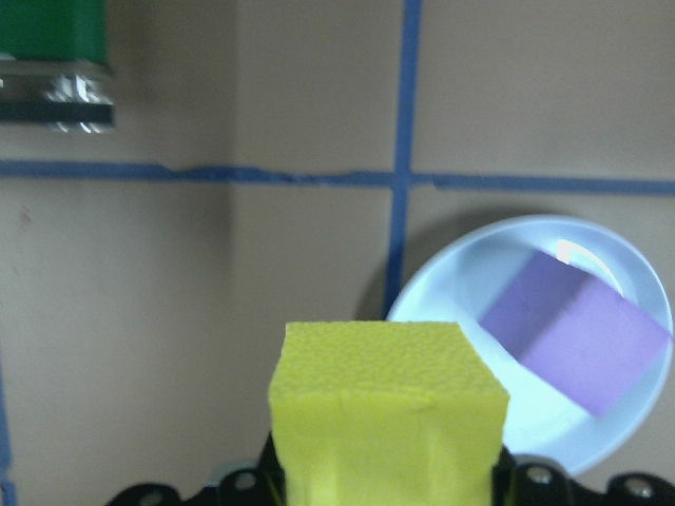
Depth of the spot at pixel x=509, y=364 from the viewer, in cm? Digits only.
31.4

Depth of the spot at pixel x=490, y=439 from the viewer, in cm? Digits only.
11.2

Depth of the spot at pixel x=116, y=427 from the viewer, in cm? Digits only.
30.7

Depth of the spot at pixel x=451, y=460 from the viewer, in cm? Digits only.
11.2

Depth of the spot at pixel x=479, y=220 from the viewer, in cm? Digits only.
29.5

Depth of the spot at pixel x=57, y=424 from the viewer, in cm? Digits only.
30.3

